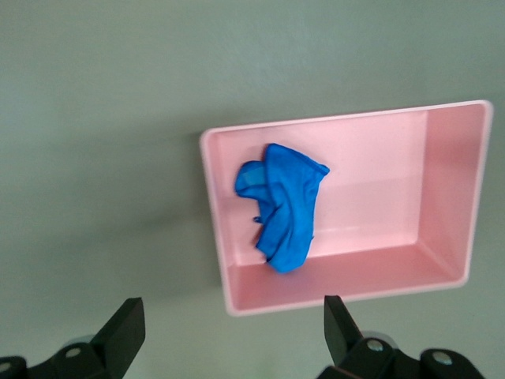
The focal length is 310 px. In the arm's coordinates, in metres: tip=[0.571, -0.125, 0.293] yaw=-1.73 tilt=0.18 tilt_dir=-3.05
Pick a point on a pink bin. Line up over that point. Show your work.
Pink bin: pixel (379, 268)
Spot straight below the gripper: (235, 174)
Offset right in the image: about 0.210 m
Offset up in the image: about -0.139 m
Image right, in the arm's axes = (cos(yaw), sin(yaw)) = (cos(-1.73), sin(-1.73)) = (-0.159, -0.987)
Image up, in the arm's axes = (-sin(yaw), cos(yaw)) = (0.987, -0.159)
Move = offset right * image right + offset up * image up = 0.210 * (-0.159, -0.987) + (-0.139) * (0.987, -0.159) = (-0.171, -0.185) m
Target = tip + move = (0.571, -0.125) + (-0.171, -0.185) = (0.400, -0.310) m
Length of the move = sqrt((-0.171)^2 + (-0.185)^2) = 0.252 m
Lined up to begin with (within 0.02 m)? 0.252 >= 0.02, so no
